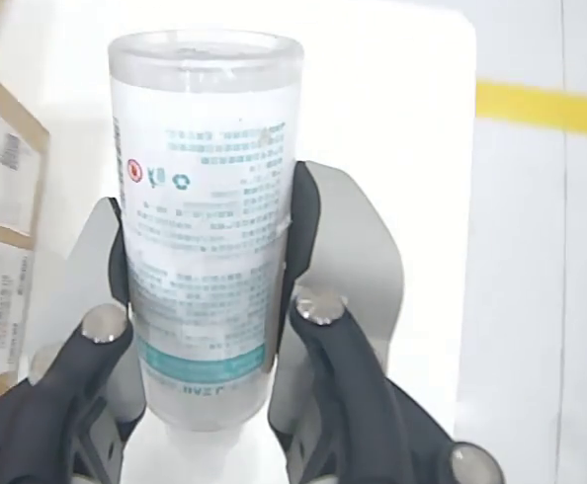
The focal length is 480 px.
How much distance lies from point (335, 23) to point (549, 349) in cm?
86.5

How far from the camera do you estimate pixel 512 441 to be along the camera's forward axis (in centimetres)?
101.4

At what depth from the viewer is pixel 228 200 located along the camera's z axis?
9.5 centimetres

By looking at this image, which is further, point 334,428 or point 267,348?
point 267,348

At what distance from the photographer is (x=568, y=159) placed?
1.121m

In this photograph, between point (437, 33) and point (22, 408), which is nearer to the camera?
point (22, 408)

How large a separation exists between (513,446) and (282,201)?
107.6 cm

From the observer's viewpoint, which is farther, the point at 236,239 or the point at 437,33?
the point at 437,33

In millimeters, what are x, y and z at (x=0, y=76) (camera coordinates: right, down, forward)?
(-276, -149, 402)

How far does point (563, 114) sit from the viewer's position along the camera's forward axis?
3.744 ft

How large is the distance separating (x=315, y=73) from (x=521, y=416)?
0.863 meters

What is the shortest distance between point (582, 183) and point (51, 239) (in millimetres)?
1114

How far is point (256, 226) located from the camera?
0.332ft

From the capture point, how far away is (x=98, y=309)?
0.284 feet

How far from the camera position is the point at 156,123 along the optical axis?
0.284 ft

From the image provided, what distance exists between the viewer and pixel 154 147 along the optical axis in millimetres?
89

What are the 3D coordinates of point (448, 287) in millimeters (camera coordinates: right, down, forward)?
(130, 42, 439)

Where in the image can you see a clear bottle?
(200,123)
